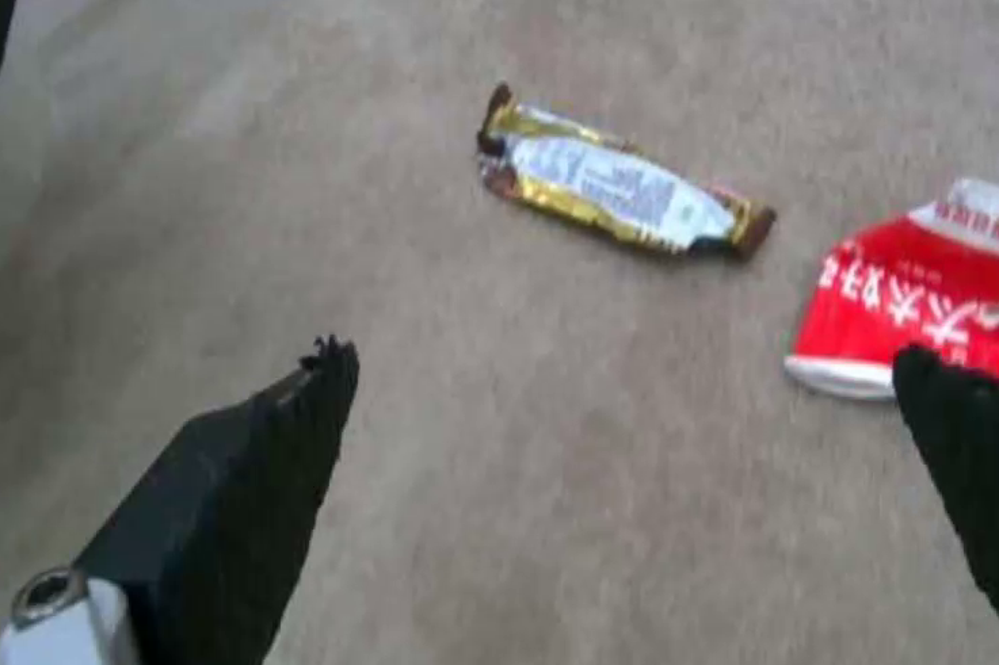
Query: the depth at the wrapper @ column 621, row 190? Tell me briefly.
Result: Estimated at 0.400m.
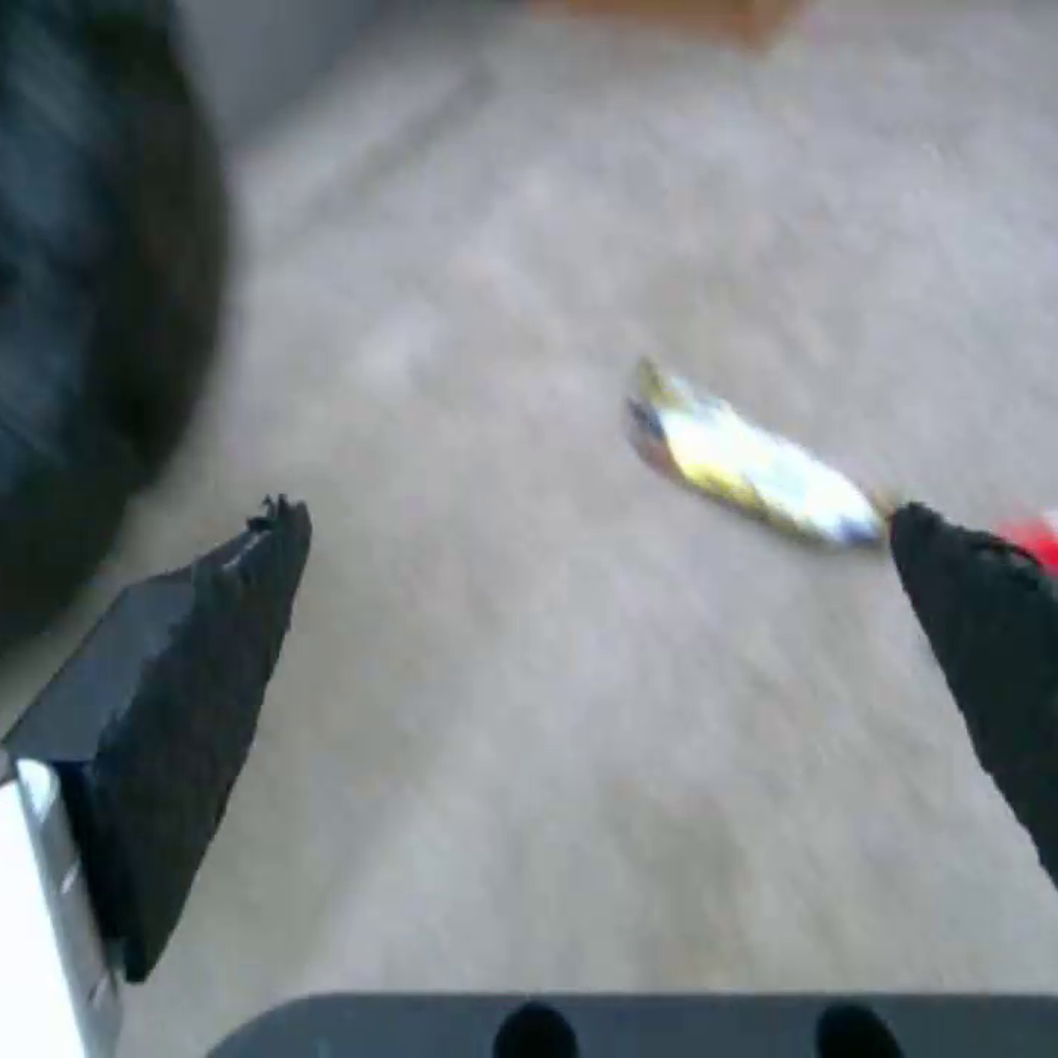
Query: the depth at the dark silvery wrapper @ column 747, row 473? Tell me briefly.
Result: Estimated at 0.482m.
